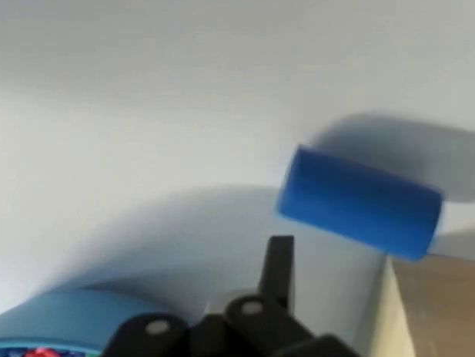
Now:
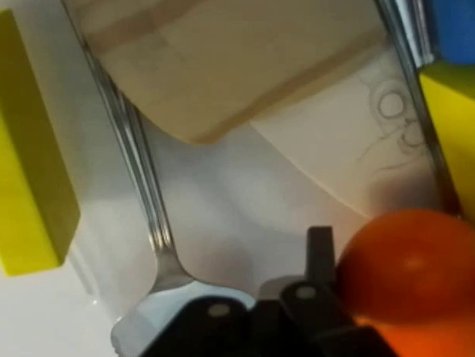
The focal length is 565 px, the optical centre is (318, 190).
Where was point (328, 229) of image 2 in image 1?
on the gripper
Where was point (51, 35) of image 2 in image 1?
out of view
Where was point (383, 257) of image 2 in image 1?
out of view
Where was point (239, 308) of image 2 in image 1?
on the gripper
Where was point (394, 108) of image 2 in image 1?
out of view
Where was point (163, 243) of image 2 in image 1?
out of view
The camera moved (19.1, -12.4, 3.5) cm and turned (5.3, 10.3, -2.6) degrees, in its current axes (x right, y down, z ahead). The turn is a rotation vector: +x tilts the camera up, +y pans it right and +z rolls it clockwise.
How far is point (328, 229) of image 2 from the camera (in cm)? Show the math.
Match in image 1: it moves with the camera, so can't triangulate
Estimated depth ≈ 15.9 cm
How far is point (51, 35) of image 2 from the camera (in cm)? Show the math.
Match in image 1: out of view, so can't triangulate
Estimated depth ≈ 15.6 cm
